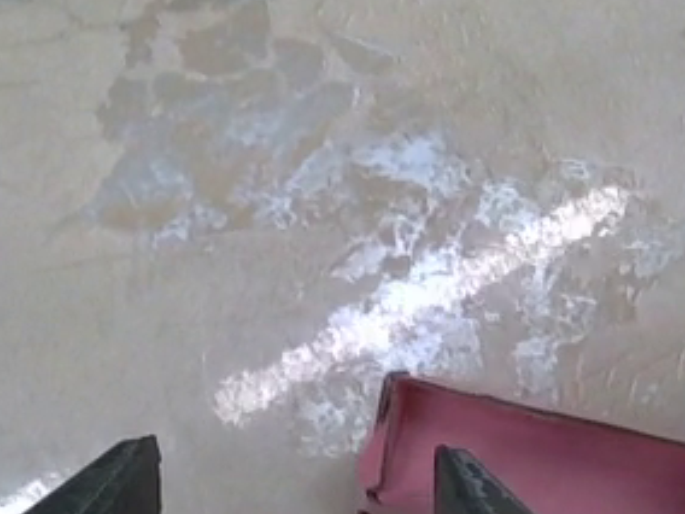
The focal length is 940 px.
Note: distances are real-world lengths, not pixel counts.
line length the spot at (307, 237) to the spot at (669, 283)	10.4 cm
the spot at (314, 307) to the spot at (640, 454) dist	11.2 cm
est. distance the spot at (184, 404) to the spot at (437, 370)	6.9 cm
